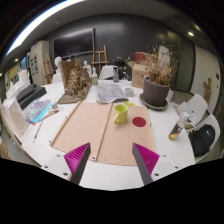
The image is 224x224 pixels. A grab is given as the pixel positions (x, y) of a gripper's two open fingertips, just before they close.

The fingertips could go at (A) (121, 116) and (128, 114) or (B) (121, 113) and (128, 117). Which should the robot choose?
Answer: B

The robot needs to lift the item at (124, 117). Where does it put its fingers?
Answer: [[113, 113], [128, 114]]

